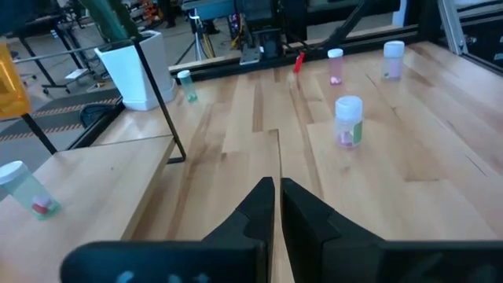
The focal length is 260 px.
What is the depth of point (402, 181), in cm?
27.6
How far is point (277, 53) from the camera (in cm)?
63.1
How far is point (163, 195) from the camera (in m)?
0.331
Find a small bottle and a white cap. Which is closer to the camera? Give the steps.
Small bottle: pixel (348, 103), depth ≈ 30.9 cm
White cap: pixel (394, 46), depth ≈ 44.5 cm
Depths: 30.9 < 44.5
Closer: small bottle
